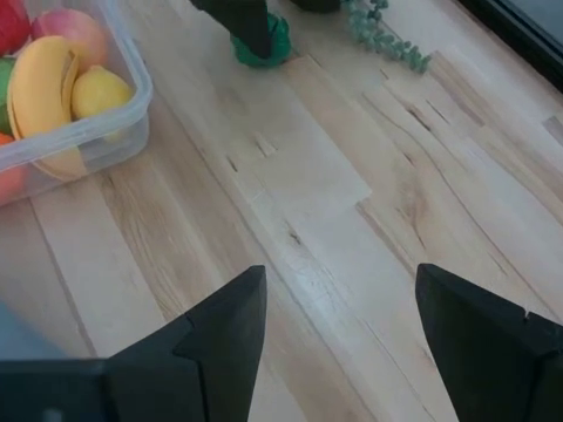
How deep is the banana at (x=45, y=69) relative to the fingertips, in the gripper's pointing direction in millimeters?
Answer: 166
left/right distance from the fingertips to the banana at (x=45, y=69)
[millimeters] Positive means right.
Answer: -180
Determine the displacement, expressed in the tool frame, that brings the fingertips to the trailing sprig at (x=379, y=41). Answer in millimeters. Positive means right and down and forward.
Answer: [58, -82, 296]
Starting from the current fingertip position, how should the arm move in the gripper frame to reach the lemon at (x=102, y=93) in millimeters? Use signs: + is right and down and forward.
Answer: [-154, -42, 181]
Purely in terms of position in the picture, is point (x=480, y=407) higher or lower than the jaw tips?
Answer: lower
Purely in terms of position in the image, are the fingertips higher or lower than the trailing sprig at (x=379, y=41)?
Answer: lower
